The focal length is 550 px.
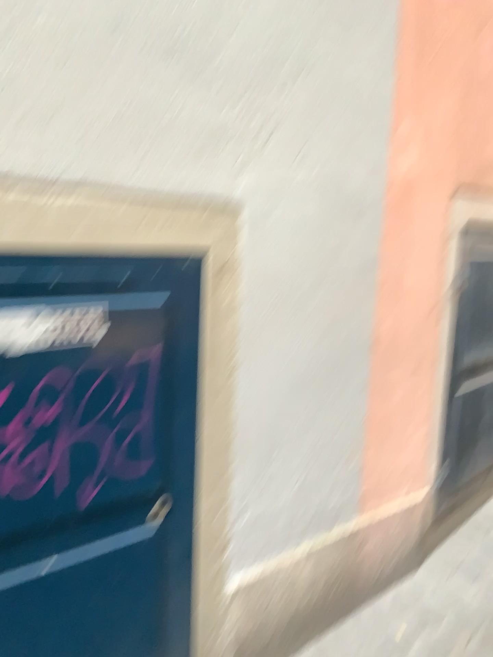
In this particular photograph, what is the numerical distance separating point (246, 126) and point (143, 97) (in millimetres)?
292

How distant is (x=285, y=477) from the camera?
5.51 ft

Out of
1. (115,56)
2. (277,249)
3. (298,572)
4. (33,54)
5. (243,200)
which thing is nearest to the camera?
(33,54)

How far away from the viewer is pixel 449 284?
85.2 inches

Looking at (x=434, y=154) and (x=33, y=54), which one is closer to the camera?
(x=33, y=54)

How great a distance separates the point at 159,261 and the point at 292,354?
0.53 meters

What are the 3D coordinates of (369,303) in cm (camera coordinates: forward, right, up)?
(182, 40, 8)

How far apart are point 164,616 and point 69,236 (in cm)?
100

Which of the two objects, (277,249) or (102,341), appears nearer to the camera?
(102,341)

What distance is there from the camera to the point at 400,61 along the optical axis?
1743mm

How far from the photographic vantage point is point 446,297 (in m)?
2.17

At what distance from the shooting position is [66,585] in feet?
4.06

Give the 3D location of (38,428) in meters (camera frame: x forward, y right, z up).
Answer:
(1.14, -0.43, -0.21)

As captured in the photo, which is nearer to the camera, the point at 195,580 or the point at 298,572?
the point at 195,580

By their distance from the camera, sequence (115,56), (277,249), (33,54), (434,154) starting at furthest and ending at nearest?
(434,154)
(277,249)
(115,56)
(33,54)

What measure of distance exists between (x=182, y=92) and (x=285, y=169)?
1.18ft

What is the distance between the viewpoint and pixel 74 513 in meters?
1.23

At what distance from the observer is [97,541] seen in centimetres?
128

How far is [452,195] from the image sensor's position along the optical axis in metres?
2.09

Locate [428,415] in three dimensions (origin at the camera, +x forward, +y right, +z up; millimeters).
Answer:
(2201, 725, -357)

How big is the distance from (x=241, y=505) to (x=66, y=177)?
1.00m

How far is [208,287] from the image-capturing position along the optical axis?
1.38 meters

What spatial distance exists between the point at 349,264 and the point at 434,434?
0.94 metres
